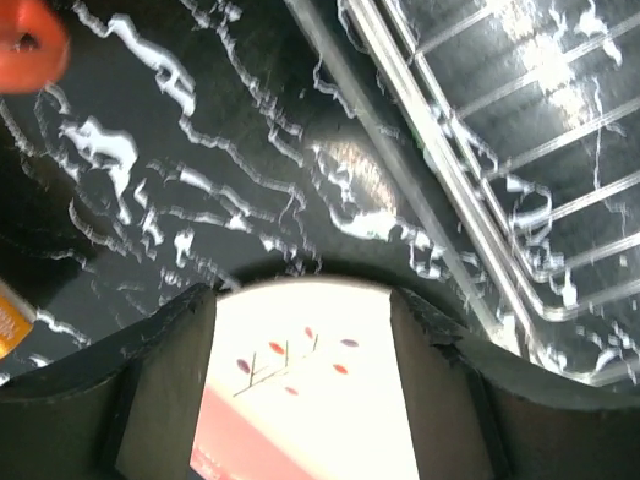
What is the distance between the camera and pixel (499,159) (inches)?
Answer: 8.8 inches from the camera.
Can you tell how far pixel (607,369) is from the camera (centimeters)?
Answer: The depth is 27.8 centimeters.
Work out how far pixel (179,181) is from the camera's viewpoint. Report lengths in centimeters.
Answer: That's 24.3 centimeters.
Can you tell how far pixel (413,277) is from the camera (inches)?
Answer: Estimated at 10.2 inches.
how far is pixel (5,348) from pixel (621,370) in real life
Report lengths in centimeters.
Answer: 33.4 centimeters
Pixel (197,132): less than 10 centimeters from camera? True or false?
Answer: false
